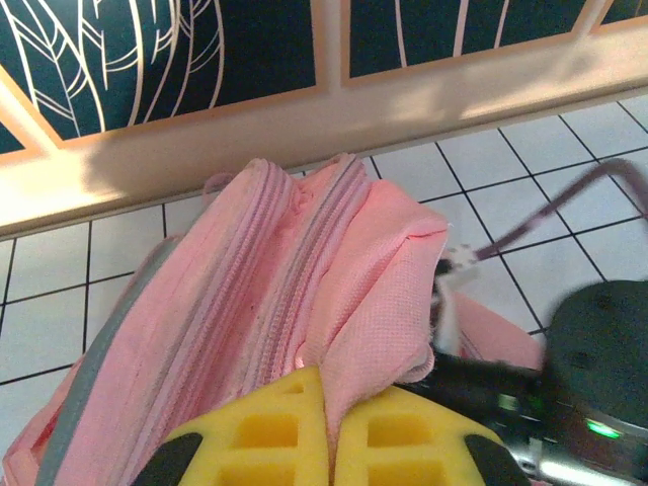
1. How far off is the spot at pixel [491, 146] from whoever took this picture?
58.0 centimetres
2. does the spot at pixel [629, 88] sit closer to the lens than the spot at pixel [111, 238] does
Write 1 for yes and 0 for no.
0
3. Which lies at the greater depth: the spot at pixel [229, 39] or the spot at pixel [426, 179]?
the spot at pixel [426, 179]
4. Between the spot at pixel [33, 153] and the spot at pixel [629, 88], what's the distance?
85.6 centimetres
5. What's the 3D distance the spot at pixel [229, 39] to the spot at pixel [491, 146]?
38.7 centimetres
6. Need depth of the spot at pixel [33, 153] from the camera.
46.7 centimetres
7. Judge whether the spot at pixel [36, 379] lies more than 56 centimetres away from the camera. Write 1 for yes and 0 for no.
0
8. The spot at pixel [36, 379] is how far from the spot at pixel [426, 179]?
52.9 centimetres
